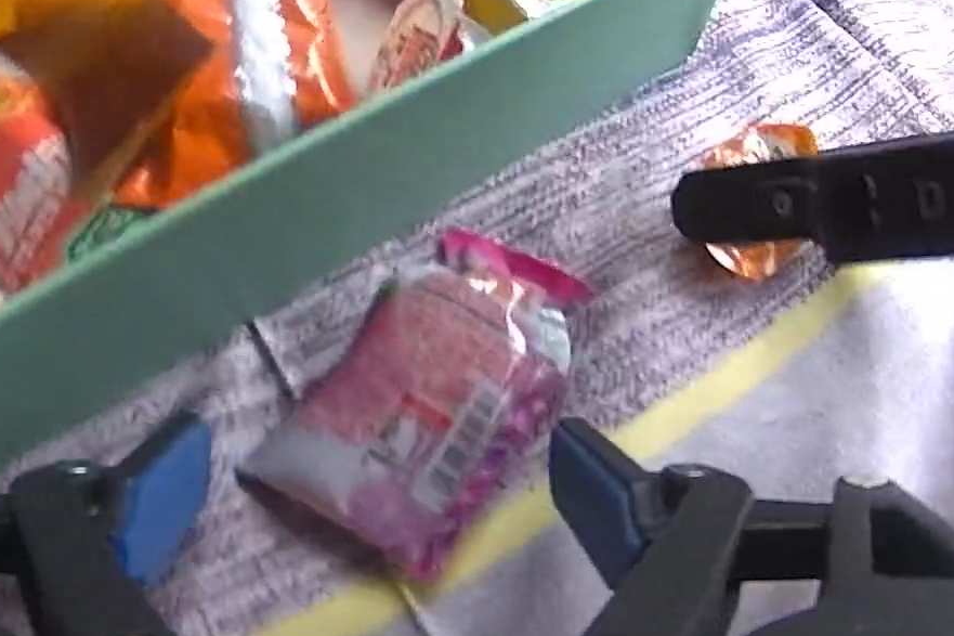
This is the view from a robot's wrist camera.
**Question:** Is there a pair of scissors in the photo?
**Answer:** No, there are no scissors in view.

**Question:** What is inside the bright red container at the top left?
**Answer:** The container at the top left is green rather than red, and it holds colourful wrapped packets.

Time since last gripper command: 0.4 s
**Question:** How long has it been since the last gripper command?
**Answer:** 0.4 seconds

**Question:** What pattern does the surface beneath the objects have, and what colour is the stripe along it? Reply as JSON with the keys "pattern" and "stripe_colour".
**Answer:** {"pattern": "wood grain", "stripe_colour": "yellow"}

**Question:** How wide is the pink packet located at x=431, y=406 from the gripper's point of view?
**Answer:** Around 48 millimetres across.

